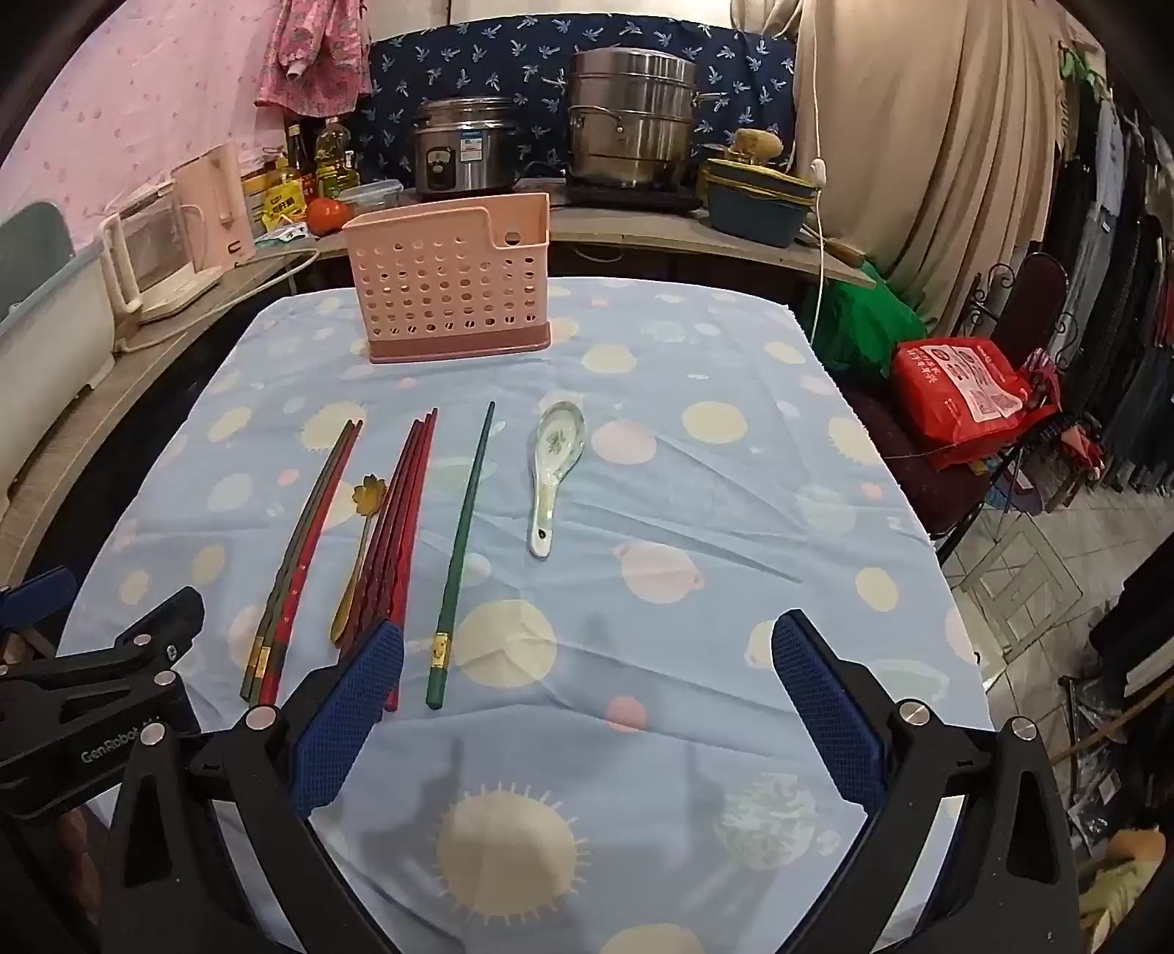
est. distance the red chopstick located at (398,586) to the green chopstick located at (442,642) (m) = 0.046
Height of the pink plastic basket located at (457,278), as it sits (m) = 0.143
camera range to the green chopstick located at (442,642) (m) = 0.215
